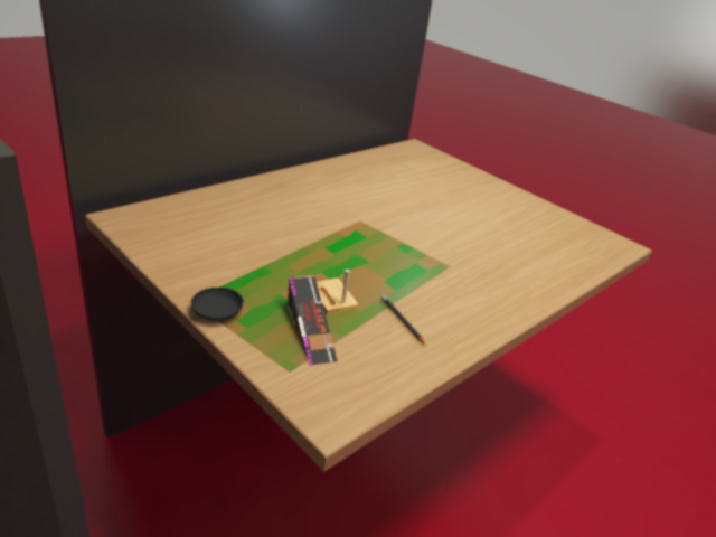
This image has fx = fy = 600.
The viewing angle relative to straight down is 58 degrees.
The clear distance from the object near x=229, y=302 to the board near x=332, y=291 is 125mm.
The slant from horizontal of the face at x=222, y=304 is 0 degrees.
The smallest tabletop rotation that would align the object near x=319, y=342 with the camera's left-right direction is 72 degrees.
